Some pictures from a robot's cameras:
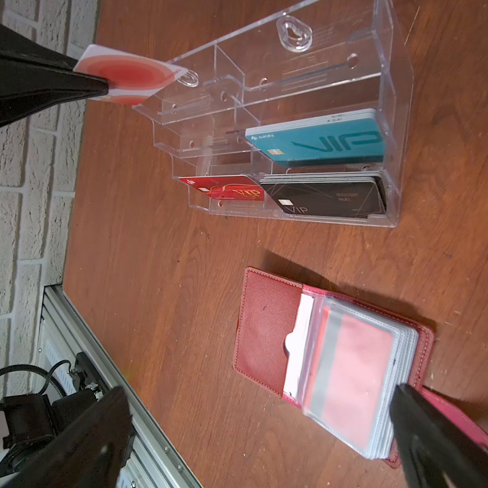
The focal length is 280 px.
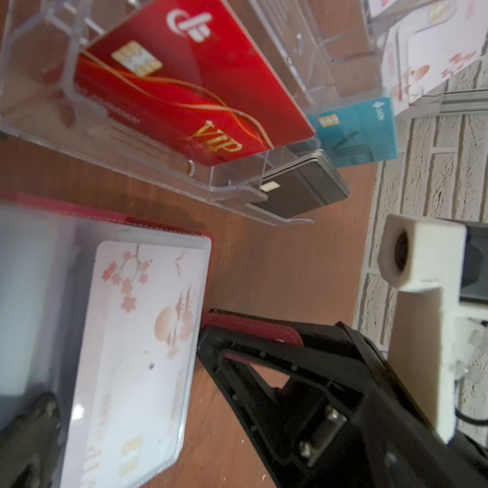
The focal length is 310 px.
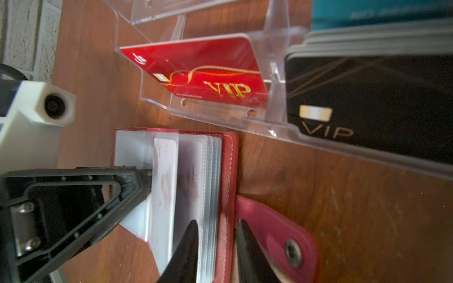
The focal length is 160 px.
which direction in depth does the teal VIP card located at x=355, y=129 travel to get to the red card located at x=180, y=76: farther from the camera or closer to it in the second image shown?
closer
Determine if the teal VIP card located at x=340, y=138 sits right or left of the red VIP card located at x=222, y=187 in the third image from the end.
right
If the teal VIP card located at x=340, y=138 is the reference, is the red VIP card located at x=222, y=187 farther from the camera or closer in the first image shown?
farther
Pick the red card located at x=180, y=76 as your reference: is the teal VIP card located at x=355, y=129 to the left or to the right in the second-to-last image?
right
